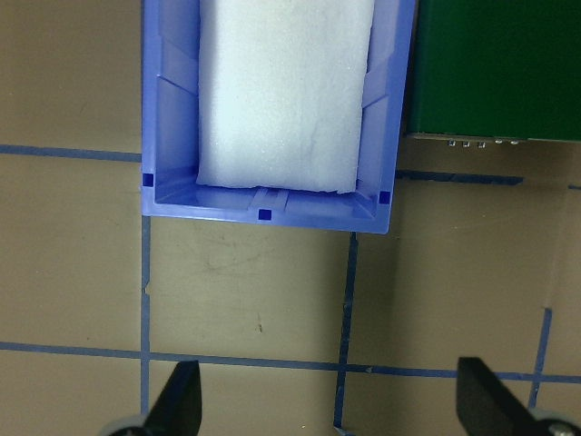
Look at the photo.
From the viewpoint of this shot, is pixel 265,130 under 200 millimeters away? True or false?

False.

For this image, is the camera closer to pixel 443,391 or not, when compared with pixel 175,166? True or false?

False.

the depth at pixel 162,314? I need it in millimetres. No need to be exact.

498

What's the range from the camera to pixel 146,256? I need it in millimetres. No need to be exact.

486

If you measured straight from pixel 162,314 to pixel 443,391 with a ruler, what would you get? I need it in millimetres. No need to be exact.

353

